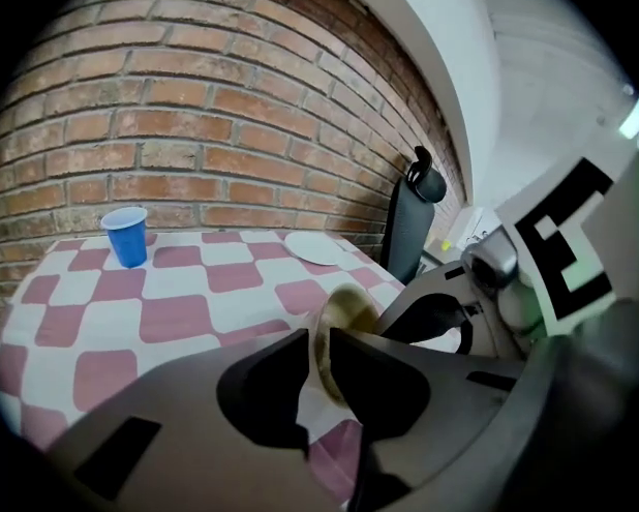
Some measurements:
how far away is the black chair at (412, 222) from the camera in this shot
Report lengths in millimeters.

The black chair at (412, 222) sits about 571 millimeters away.

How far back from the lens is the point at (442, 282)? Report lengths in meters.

Maybe 0.102 meters.

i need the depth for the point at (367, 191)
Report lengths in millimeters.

It's about 553 millimeters away.

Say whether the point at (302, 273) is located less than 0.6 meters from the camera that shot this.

Yes.

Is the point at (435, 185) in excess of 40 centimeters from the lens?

Yes.

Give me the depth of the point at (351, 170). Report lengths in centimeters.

It's roughly 45.5 centimeters from the lens.

